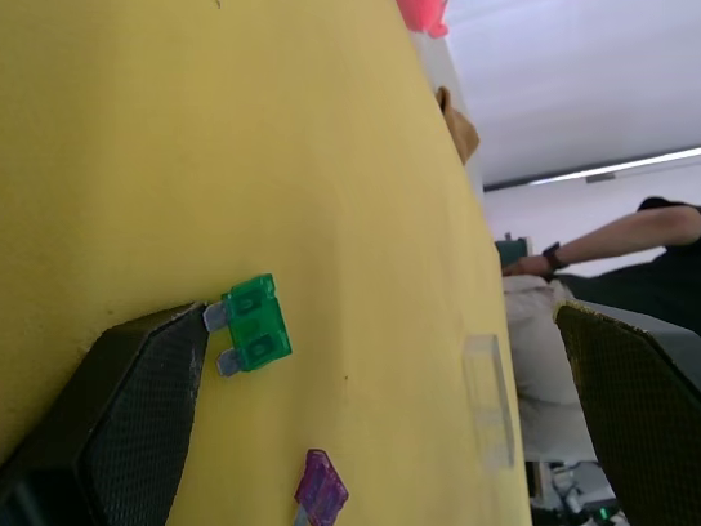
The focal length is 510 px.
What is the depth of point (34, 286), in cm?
7.7
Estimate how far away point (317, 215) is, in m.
0.18
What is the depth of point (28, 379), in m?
0.07
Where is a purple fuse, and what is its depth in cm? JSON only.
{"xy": [321, 493], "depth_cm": 13.9}
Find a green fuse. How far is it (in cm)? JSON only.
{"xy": [250, 325], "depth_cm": 11.3}
